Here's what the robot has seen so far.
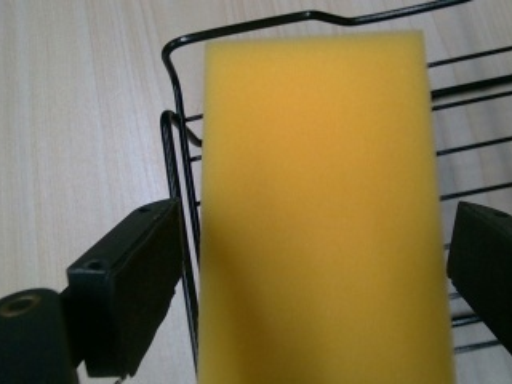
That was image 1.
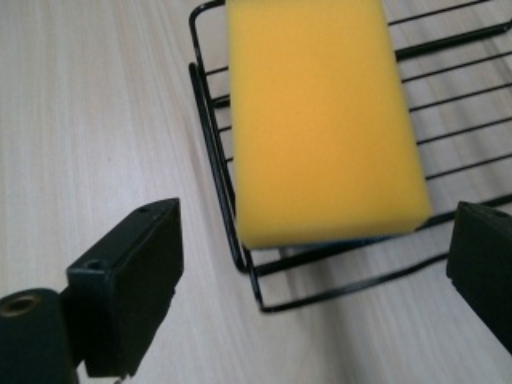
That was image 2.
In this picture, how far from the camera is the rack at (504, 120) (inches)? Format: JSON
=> {"estimate_in": 7.5}
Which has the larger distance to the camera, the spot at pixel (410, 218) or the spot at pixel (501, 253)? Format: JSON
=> {"estimate": "spot at pixel (410, 218)"}
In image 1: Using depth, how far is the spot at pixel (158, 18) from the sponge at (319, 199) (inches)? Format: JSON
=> {"estimate_in": 6.1}
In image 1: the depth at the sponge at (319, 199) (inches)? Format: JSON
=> {"estimate_in": 3.8}
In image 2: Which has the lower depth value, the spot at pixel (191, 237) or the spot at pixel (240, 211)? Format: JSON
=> {"estimate": "spot at pixel (240, 211)"}
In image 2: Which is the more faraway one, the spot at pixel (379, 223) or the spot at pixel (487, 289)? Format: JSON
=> {"estimate": "spot at pixel (379, 223)"}
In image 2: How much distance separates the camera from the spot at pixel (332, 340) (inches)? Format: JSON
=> {"estimate_in": 6.6}
